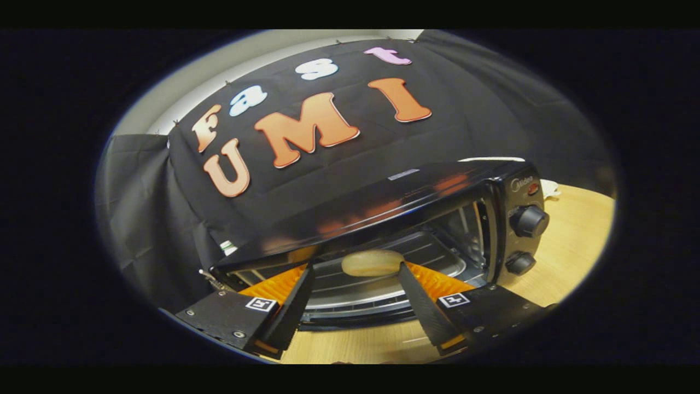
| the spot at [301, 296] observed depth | 10.6 centimeters |
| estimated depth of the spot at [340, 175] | 73.7 centimeters |
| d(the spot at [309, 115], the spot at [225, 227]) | 84.4 centimeters |
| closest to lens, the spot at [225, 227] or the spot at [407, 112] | the spot at [407, 112] |
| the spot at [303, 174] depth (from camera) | 74.0 centimeters |
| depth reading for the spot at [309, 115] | 65.7 centimeters |
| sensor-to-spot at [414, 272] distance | 12.4 centimeters |
